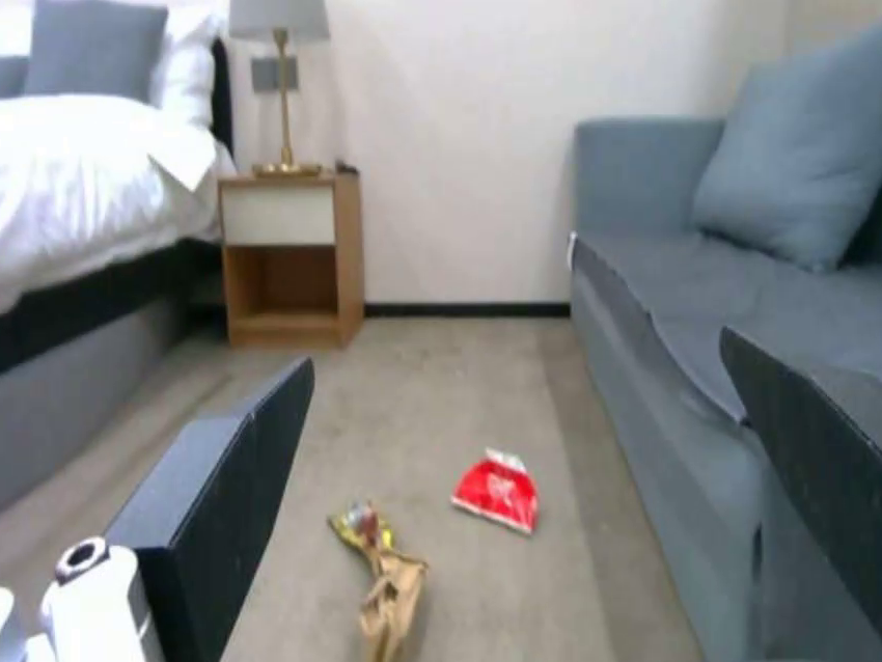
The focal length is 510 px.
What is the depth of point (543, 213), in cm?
197.9
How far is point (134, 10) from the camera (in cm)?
160.7
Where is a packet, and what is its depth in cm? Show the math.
Pixel: (497, 493)
Opposite edges: (463, 472), (537, 502)
Size in the image = sqrt((537 - 463)**2 + (502 - 472)**2) = 80 px
Physical size ~ 15.3 cm
Distance = focal length * physical size / size in the image = 510 * 15.3 / 80 = 97.5 cm
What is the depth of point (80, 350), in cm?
116.0
